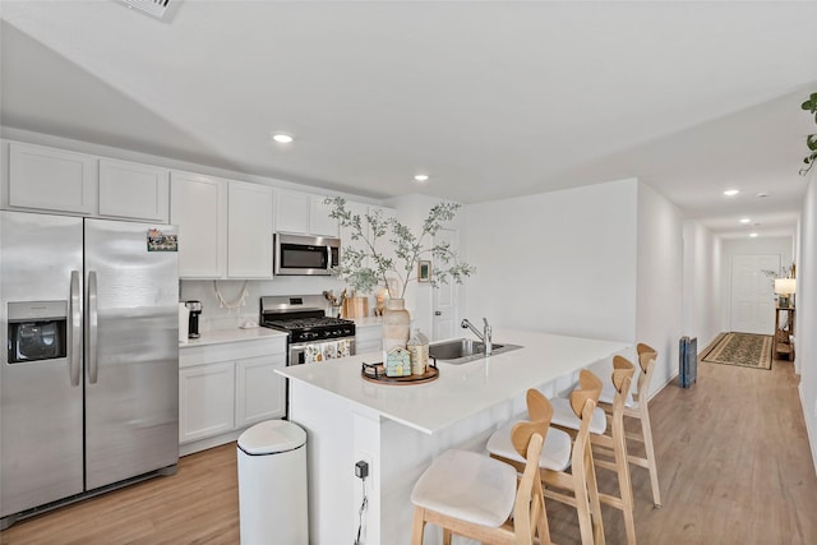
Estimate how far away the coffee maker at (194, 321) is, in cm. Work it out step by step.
Edge pixels: (192, 300), (196, 338)
Real size: about 32.5 cm
Size in the image = sqrt((196 - 192)^2 + (338 - 300)^2) = 38 px
Focal length: about 400 px
Depth = focal length * real size / size in the image = 400 * 32.5 / 38 = 342.1 cm
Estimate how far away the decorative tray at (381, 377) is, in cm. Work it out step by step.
Edge pixels: (361, 374), (439, 371)
Real size: about 38.4 cm
Size in the image = sqrt((439 - 361)^2 + (374 - 371)^2) = 78 px
Depth = focal length * real size / size in the image = 400 * 38.4 / 78 = 196.9 cm
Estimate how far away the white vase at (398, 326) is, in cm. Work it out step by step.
Edge pixels: (387, 298), (387, 358)
Real size: about 30.2 cm
Size in the image = 358 - 298 = 60 px
Depth = focal length * real size / size in the image = 400 * 30.2 / 60 = 201.3 cm
